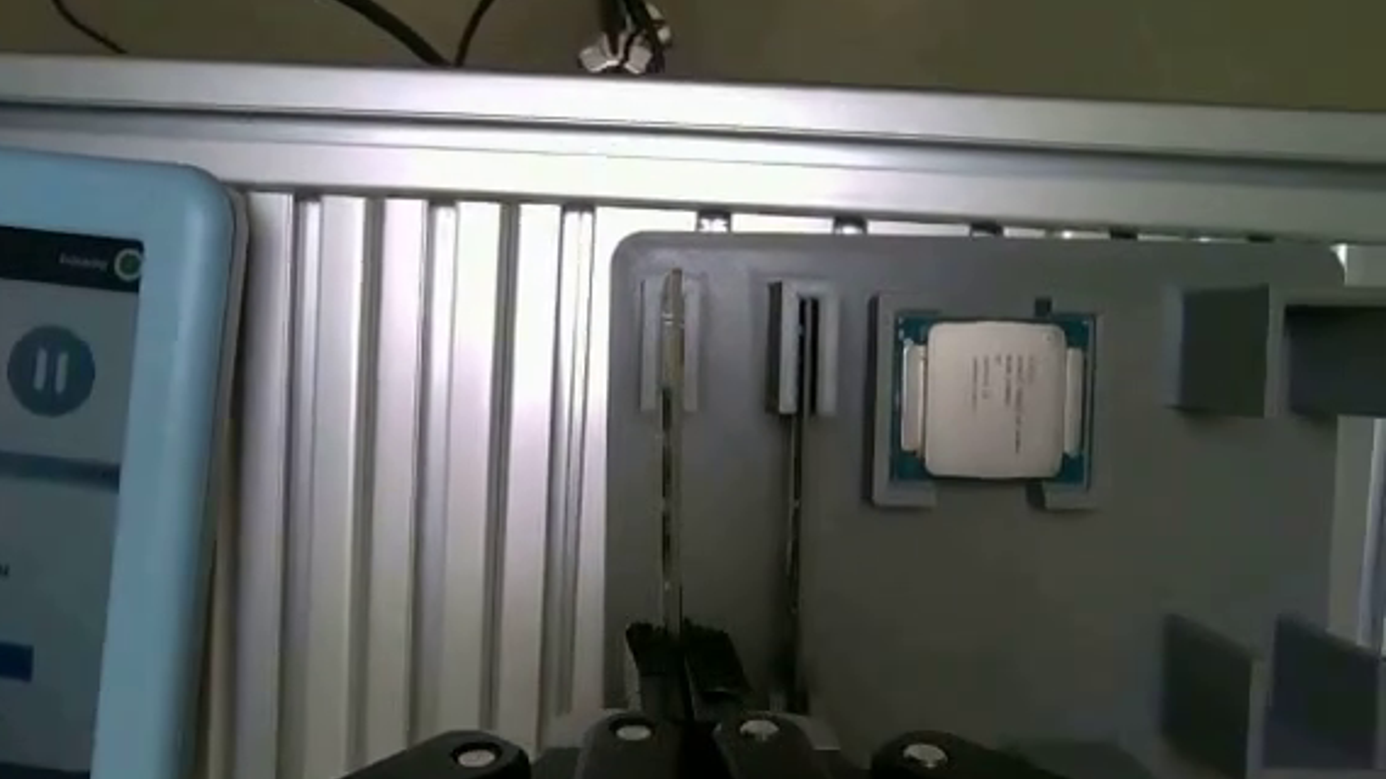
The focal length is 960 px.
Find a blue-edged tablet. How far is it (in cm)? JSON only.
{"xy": [30, 305], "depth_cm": 24.9}
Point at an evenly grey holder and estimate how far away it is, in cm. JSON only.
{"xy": [1297, 714], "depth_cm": 26.3}
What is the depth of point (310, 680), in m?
0.288
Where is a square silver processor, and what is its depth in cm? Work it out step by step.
Location: (992, 390)
Edge pixels: (904, 400), (1080, 400)
Size in the image = 1080 − 904 = 176 px
Real size ≈ 4.8 cm
Depth = focal length × real size ÷ size in the image = 960 × 4.8 ÷ 176 = 26.2 cm
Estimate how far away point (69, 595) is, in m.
0.249
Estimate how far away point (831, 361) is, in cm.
25.0
